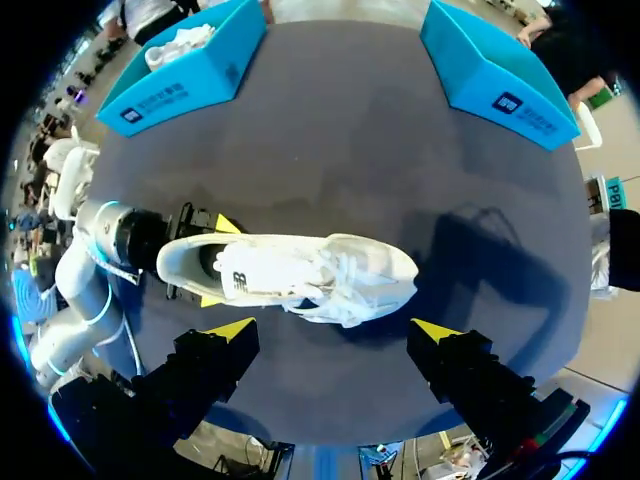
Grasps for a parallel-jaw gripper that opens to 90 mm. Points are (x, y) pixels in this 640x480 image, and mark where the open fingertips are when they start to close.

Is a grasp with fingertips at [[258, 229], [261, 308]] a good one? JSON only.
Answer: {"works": true}

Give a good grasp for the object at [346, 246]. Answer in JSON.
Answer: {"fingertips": [[282, 312], [284, 229]]}

